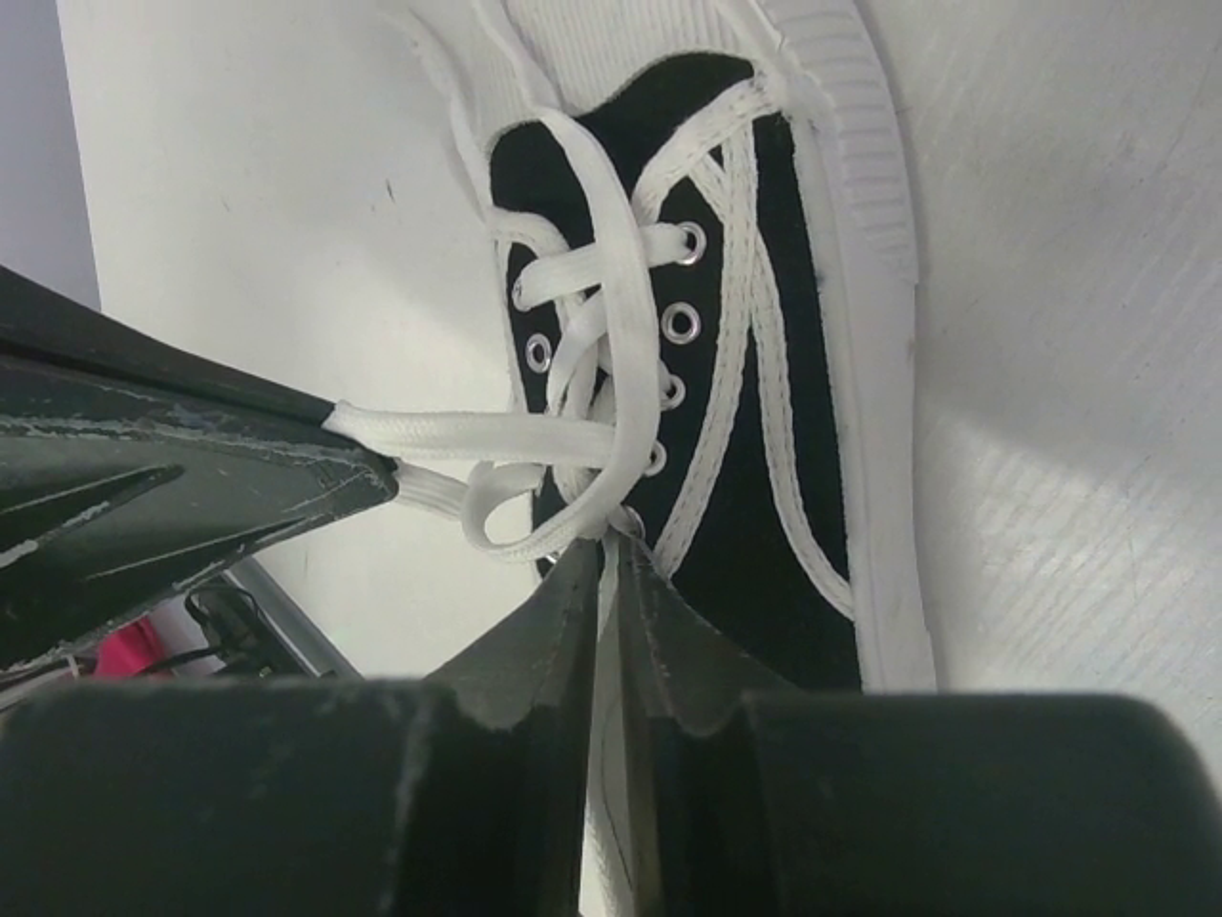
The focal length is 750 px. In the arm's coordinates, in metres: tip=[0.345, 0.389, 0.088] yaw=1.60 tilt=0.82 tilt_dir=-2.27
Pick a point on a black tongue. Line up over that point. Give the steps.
Black tongue: pixel (638, 119)
Where the gripper would land: (620, 548)
Offset right in the image: about -0.018 m (measured in the arm's xy plane; from this camera angle, the point appears right of the landing spot)
Offset up in the image: about 0.083 m
Image right, in the arm's axes = (cos(yaw), sin(yaw)) = (cos(1.60), sin(1.60)) = (-0.029, 1.000)
Image up, in the arm's axes = (-sin(yaw), cos(yaw)) = (-1.000, -0.029)
Move = offset right * image right + offset up * image up = -0.018 * (-0.029, 1.000) + 0.083 * (-1.000, -0.029) = (-0.082, -0.020) m
Target = tip + move = (0.345, 0.389) + (-0.082, -0.020) = (0.263, 0.369) m
Distance to move = sqrt((-0.082)^2 + (-0.020)^2) = 0.084 m
Lined up to begin with (within 0.02 m)? 0.084 >= 0.02, so no
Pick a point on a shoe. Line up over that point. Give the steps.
Shoe: pixel (684, 163)
Where the gripper would land: (620, 548)
Offset right in the image: about -0.003 m
Offset up in the image: about 0.073 m
Image right, in the arm's axes = (cos(yaw), sin(yaw)) = (cos(1.60), sin(1.60)) = (-0.029, 1.000)
Image up, in the arm's axes = (-sin(yaw), cos(yaw)) = (-1.000, -0.029)
Move = offset right * image right + offset up * image up = -0.003 * (-0.029, 1.000) + 0.073 * (-1.000, -0.029) = (-0.073, -0.005) m
Target = tip + move = (0.345, 0.389) + (-0.073, -0.005) = (0.272, 0.384) m
Distance to move = sqrt((-0.073)^2 + (-0.005)^2) = 0.073 m
Lined up to begin with (within 0.02 m)? 0.073 >= 0.02, so no
